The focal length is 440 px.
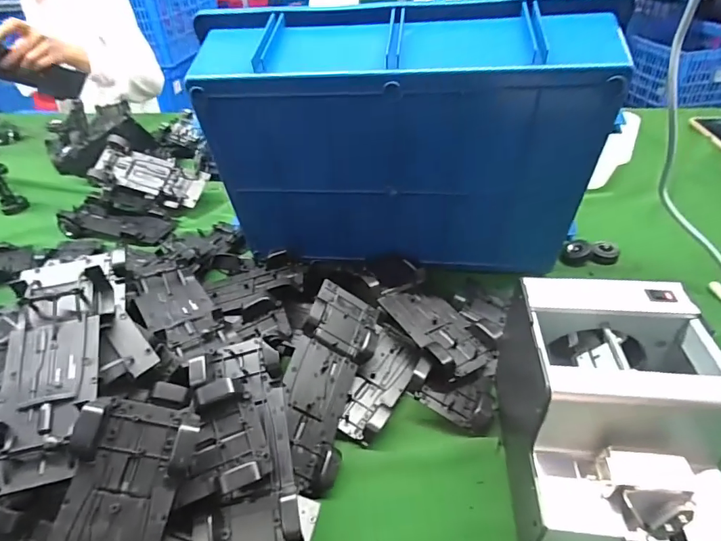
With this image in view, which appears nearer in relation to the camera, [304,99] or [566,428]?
[566,428]

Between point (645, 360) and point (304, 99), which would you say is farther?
point (304, 99)

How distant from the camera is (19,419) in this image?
1.031 ft

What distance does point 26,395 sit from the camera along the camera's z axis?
32.6 cm

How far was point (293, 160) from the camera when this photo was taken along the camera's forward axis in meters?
0.520

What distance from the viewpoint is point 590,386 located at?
1.087ft

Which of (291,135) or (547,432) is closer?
(547,432)

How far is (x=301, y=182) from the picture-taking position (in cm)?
53.8

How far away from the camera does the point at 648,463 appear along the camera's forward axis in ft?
0.944

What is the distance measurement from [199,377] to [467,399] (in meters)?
0.254

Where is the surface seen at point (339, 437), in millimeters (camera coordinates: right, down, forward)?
(-20, 157, 412)

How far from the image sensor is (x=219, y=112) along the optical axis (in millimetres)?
464

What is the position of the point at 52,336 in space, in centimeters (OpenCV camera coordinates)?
(-25.4, 5.4, 35.4)

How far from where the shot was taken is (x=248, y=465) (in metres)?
0.318

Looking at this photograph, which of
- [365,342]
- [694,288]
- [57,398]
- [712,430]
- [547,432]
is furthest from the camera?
[694,288]

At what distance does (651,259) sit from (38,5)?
1.547 metres

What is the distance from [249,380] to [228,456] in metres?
0.069

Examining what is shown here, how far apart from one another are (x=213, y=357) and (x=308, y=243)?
0.808 feet

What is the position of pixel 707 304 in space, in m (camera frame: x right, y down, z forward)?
(0.430, 0.042, 0.559)

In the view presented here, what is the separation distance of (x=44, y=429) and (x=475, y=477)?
342 millimetres

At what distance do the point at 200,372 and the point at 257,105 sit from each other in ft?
0.927

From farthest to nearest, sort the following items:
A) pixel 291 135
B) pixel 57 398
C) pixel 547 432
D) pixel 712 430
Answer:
pixel 291 135
pixel 547 432
pixel 57 398
pixel 712 430

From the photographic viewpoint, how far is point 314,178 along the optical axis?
0.534m
